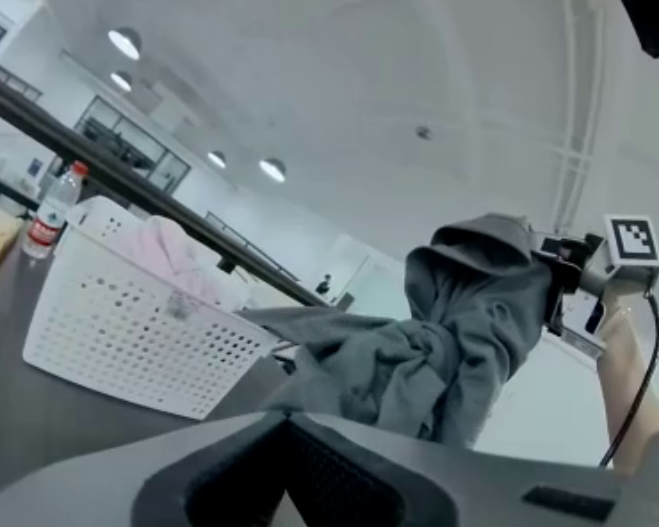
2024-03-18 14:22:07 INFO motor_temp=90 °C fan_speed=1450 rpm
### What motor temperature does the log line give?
The log line gives a motor temperature of 90 °C.

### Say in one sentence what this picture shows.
A gripper with a square black-and-white marker holds up a grey garment beside a white basket in a bright indoor room.

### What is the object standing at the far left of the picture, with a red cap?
A clear plastic bottle

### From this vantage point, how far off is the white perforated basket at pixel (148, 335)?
0.29 meters.

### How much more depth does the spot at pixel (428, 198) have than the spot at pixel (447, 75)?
1.79 meters.

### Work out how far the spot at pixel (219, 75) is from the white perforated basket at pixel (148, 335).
5.46 meters.

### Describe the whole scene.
The view is tilted and looks up from a dark surface towards a white ceiling with round lamps. On the left are a plastic bottle and a white basket with pink fabric in it, while on the right a gripper holds a grey garment. Dark gripper jaws show along the bottom edge, and part of a person's arm can be seen at the right.

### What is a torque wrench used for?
A torque wrench is used to tighten a bolt or nut to a set torque.

